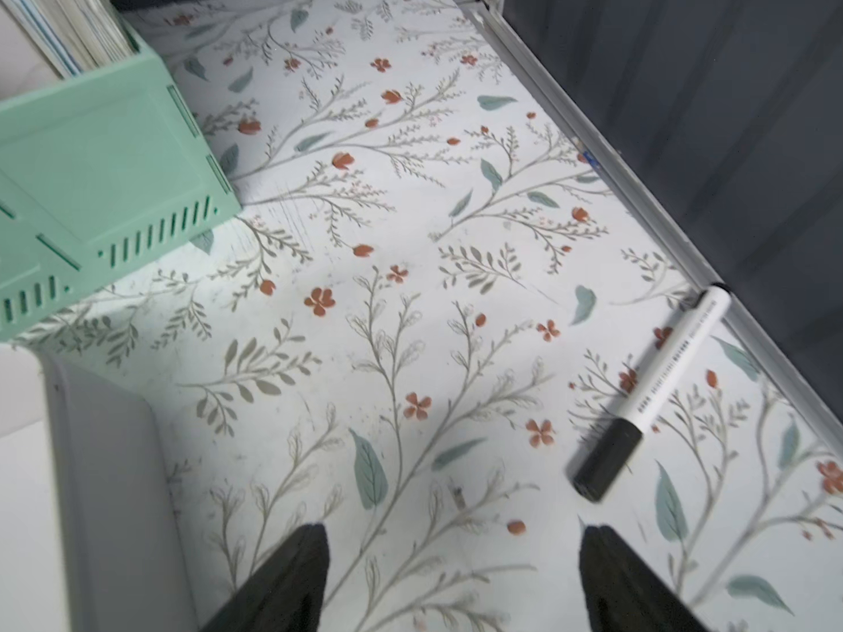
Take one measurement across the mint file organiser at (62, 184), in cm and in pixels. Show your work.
Actual size: about 9.5 cm
Edge pixels: (8, 100), (87, 296)
Size in pixels = sqrt((87 - 8)^2 + (296 - 100)^2) = 211 px
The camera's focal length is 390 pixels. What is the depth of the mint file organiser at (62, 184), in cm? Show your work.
Distance = focal length * actual size / size in pixels = 390 * 9.5 / 211 = 17.6 cm
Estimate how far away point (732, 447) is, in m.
0.200
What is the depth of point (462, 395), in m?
0.203
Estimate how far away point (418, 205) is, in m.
0.261
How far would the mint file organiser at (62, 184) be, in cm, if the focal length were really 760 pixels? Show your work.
Distance = focal length * actual size / size in pixels = 760 * 9.5 / 211 = 34.2 cm
